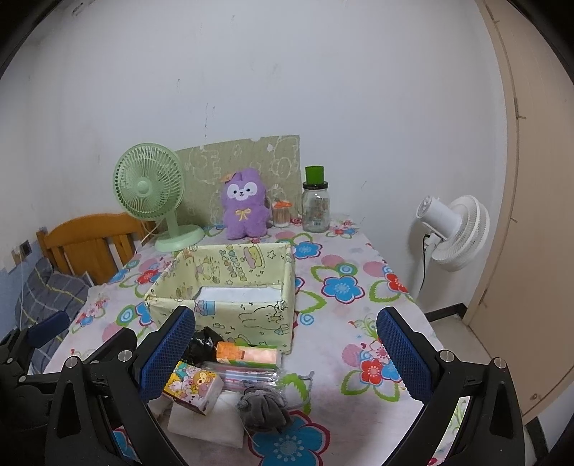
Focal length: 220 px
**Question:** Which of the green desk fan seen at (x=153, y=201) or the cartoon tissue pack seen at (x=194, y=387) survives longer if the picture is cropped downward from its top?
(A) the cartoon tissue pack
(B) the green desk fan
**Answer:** (A)

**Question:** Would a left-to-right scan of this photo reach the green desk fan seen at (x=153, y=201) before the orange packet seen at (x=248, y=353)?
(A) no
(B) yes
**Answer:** (B)

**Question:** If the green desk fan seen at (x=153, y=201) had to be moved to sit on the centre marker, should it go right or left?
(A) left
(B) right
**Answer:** (B)

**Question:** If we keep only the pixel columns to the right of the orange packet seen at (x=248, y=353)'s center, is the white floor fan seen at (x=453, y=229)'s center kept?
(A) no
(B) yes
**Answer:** (B)

